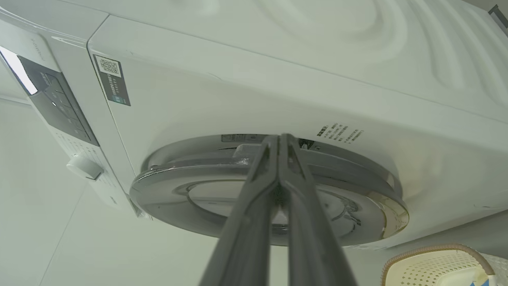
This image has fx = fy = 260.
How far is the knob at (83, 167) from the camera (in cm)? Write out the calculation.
Physical size ≈ 5.1 cm
Edges: (69, 160), (98, 175)
Apparent size = √((98 - 69)² + (175 - 160)²) = 33 px
Distance = focal length · physical size / apparent size = 260 · 5.1 / 33 = 40.2 cm
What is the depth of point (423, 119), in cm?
28.8
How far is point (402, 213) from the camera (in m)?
0.363
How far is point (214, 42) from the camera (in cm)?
24.3
